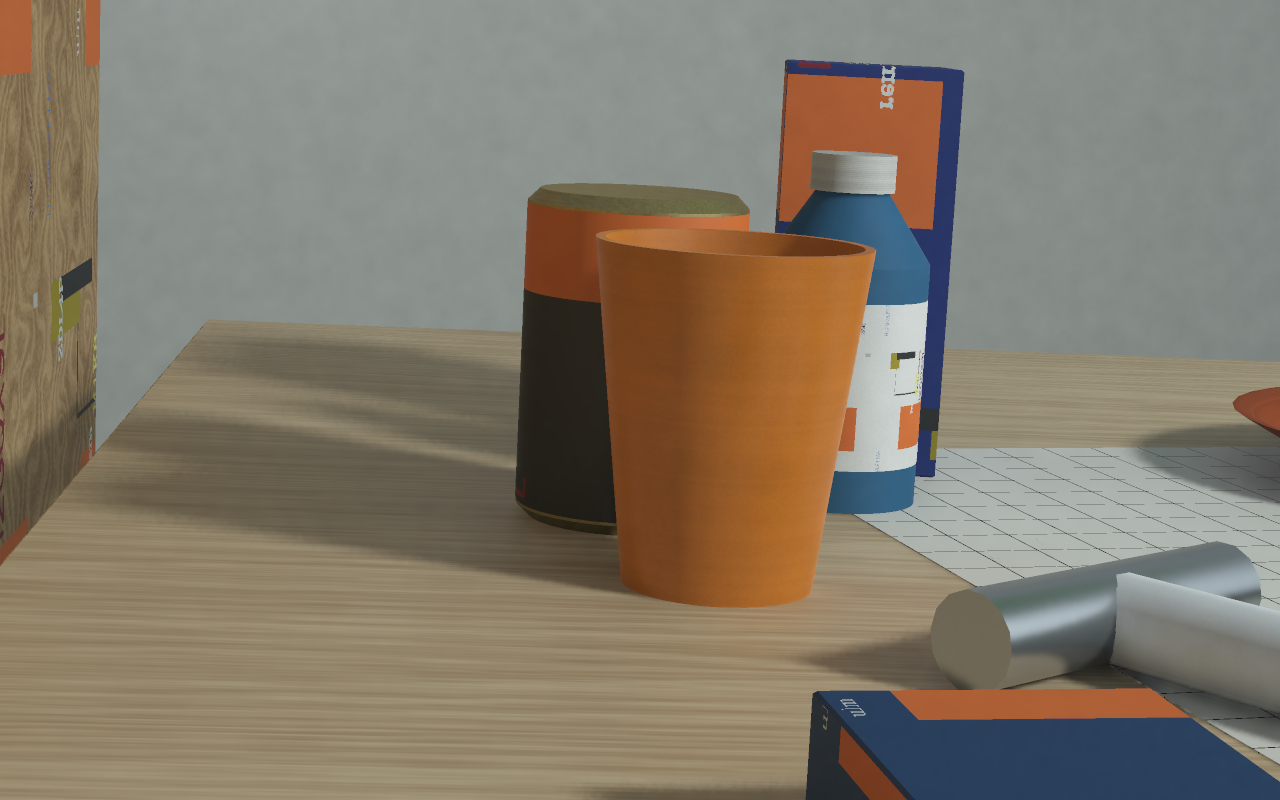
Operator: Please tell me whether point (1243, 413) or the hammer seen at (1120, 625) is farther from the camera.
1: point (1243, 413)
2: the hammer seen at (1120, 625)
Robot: 1: point (1243, 413)
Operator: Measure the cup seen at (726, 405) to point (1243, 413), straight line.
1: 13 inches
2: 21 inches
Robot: 1: 13 inches
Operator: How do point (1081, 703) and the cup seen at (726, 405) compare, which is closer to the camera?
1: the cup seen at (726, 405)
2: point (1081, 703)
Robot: 2: point (1081, 703)
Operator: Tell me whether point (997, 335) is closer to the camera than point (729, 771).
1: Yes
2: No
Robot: 2: No
